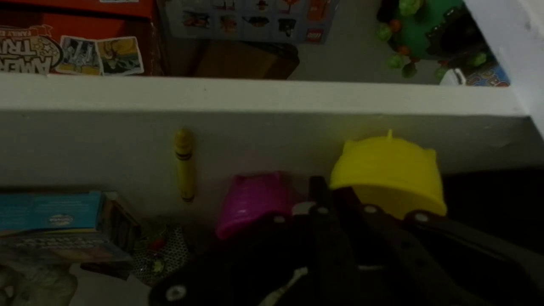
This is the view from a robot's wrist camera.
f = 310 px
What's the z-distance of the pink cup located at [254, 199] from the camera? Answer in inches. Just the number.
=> 7.9
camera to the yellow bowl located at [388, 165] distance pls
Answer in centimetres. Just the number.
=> 15.4
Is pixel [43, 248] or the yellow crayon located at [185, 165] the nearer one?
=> yellow crayon located at [185, 165]
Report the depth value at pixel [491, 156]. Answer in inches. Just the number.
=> 8.5
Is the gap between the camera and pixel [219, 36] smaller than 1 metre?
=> Yes.
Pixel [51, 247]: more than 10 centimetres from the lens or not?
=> Yes.
